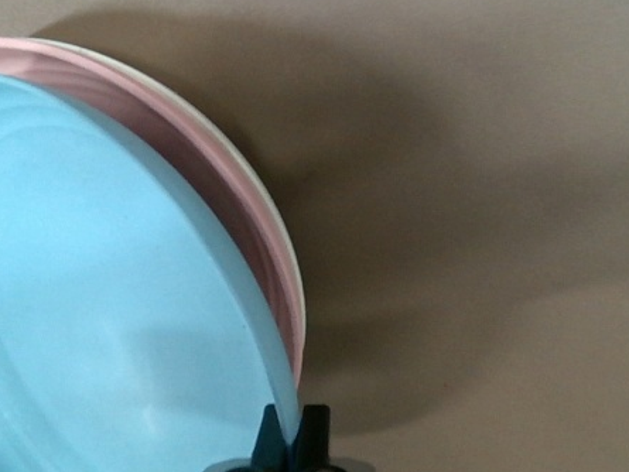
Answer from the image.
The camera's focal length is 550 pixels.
Find the pink plate and give the pixel.
Answer: (262,232)
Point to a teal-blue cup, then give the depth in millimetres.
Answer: no teal-blue cup in this image
Which is further off, pixel (505,421) or pixel (207,440)?
Answer: pixel (505,421)
